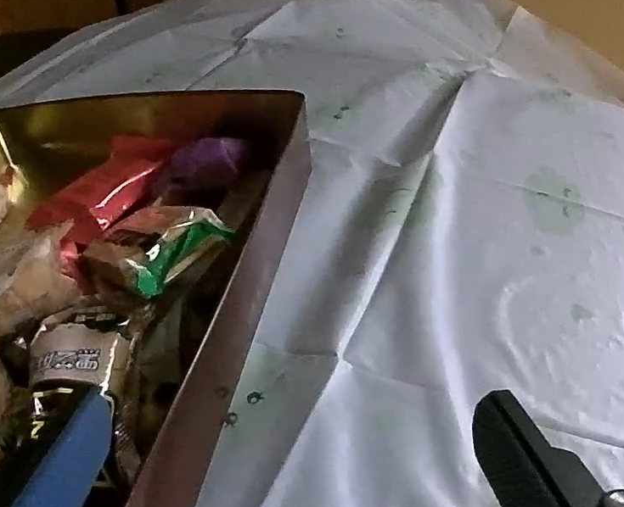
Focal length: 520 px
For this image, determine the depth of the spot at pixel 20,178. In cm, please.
37.3 cm

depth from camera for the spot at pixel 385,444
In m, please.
0.200 m

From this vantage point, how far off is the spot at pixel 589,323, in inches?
9.6 in

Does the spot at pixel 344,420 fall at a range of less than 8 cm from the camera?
No

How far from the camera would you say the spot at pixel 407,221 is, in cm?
29.8 cm

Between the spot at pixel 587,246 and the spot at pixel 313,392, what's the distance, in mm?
187 mm

